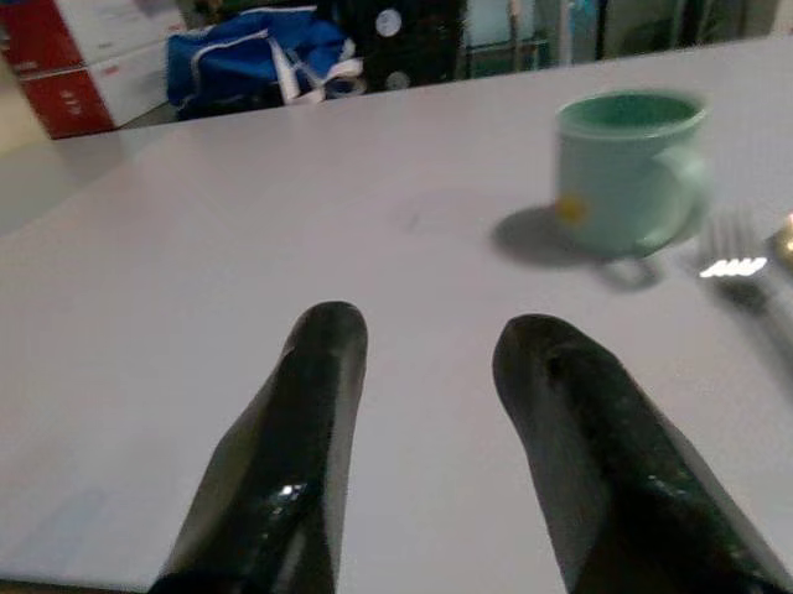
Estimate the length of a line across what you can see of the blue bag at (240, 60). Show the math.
Physical size ~ 33.5 cm
Edges: (168, 69), (354, 47)
Apparent size = sqrt((354 - 168)**2 + (69 - 47)**2) = 187 px
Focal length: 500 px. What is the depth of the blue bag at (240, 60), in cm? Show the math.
Distance = focal length * physical size / apparent size = 500 * 33.5 / 187 = 89.6 cm
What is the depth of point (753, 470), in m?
0.178
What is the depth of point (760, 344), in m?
0.223
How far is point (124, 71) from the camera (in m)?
0.895
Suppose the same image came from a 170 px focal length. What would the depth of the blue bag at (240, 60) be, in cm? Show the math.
Distance = focal length * physical size / apparent size = 170 * 33.5 / 187 = 30.5 cm
